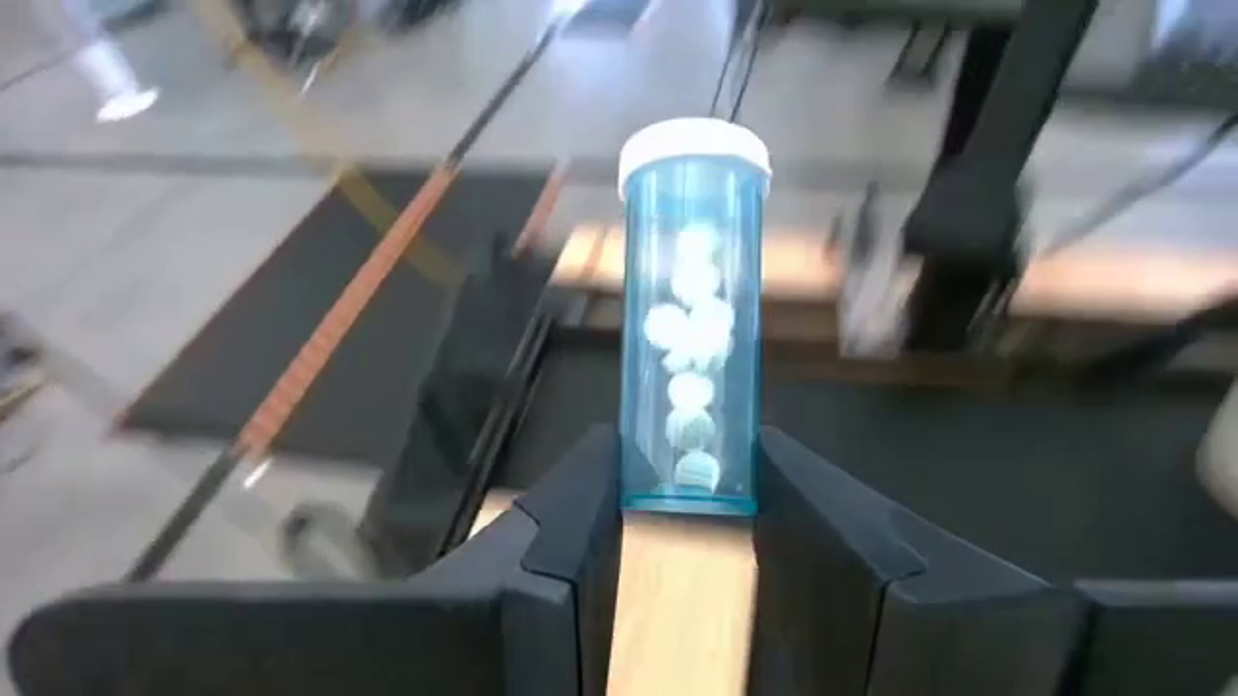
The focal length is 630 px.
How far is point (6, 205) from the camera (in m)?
2.88
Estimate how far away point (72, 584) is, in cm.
147.6
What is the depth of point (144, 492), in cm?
164.9
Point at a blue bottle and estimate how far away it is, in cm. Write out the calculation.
Position in the image: (693, 161)
Opposite edges: (679, 510), (697, 118)
Size in the image = √((697 − 679)² + (510 − 118)²) = 392 px
Real size ≈ 6.3 cm
Depth = focal length × real size / size in the image = 630 × 6.3 / 392 = 10.1 cm
